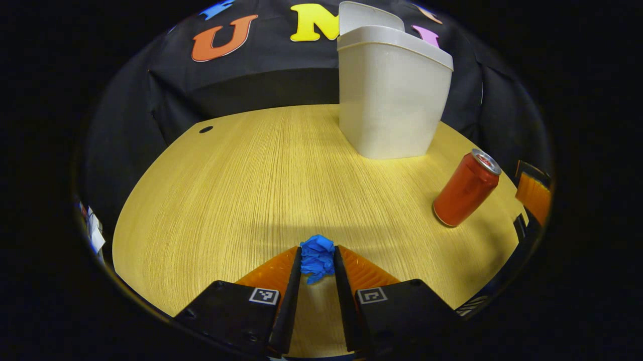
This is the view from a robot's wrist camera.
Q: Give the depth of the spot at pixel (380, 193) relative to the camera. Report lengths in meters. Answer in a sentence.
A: From the viewpoint of this photo, the spot at pixel (380, 193) is 0.236 m away.
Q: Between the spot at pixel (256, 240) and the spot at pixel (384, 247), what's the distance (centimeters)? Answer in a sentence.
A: In the real scene, the spot at pixel (256, 240) and the spot at pixel (384, 247) are separated by 15.7 cm, point to point.
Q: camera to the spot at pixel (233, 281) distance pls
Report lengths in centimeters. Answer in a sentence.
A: The spot at pixel (233, 281) appears at a camera distance of 13.2 cm.
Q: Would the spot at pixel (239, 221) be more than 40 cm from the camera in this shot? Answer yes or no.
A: No
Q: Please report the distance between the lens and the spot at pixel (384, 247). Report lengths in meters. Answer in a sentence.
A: The spot at pixel (384, 247) appears at a camera distance of 0.169 m.
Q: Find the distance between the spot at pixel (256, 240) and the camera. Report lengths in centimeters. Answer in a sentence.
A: The spot at pixel (256, 240) is at a depth of 17.7 cm.
